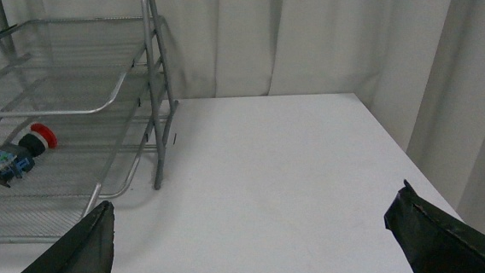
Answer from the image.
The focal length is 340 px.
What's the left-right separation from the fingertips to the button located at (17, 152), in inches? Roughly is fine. Estimate: 9 in left.
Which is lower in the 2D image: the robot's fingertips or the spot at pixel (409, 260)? The spot at pixel (409, 260) is lower in the 2D image.
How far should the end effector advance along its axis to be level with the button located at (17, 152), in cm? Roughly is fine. About 24 cm.
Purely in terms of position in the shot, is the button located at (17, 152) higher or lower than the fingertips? In the shot, the button located at (17, 152) appears higher than the fingertips.
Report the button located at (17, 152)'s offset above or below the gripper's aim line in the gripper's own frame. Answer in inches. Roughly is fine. It's 6 in down in the gripper's frame.
